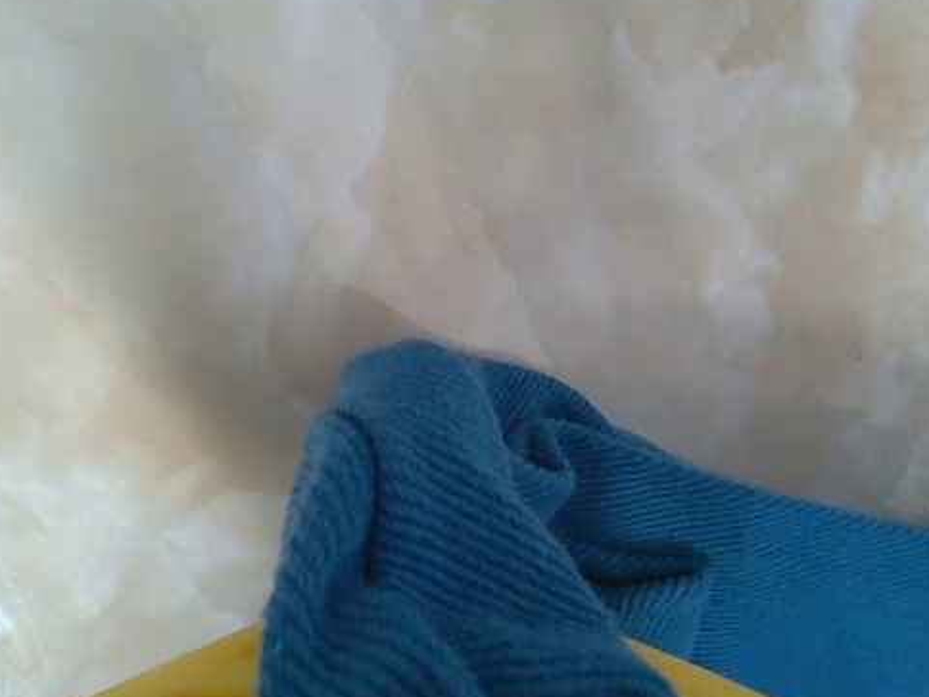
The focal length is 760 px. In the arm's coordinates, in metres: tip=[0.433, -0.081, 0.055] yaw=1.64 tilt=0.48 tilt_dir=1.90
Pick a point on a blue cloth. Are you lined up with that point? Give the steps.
Blue cloth: at (478, 530)
Going straight down, the gripper lands at: (337, 514)
Error right in the image ≈ -0.003 m
Error up in the image ≈ 0.026 m (measured parallel to the ground, though from here the point appears below the landing spot)
Image right, in the arm's axes = (cos(yaw), sin(yaw)) = (cos(1.64), sin(1.64)) = (-0.069, 0.998)
Image up, in the arm's axes = (-sin(yaw), cos(yaw)) = (-0.998, -0.069)
Move = error right * image right + error up * image up = -0.003 * (-0.069, 0.998) + 0.026 * (-0.998, -0.069) = (-0.026, -0.005) m
New position = tip + move = (0.433, -0.081) + (-0.026, -0.005) = (0.407, -0.086) m
Length of the move = sqrt((-0.026)^2 + (-0.005)^2) = 0.026 m
Lined up (within 0.02 m)? 0.026 >= 0.02, so no
